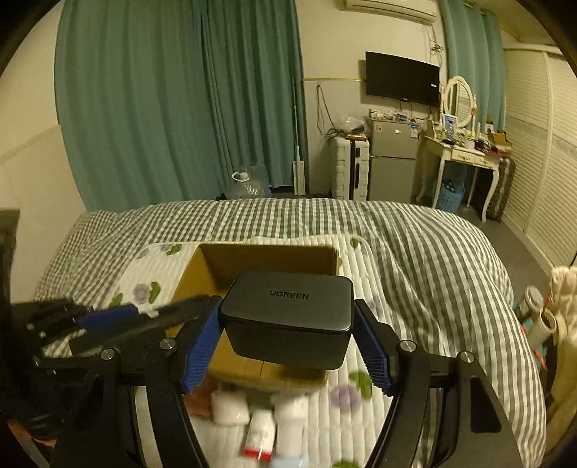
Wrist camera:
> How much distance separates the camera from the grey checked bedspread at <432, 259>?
About 12.8 inches from the camera.
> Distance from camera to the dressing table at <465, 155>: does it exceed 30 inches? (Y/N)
Y
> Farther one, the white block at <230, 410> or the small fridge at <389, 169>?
It would be the small fridge.
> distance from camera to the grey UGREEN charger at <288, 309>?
3.9 inches or so.
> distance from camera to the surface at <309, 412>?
Roughly 9.5 inches.
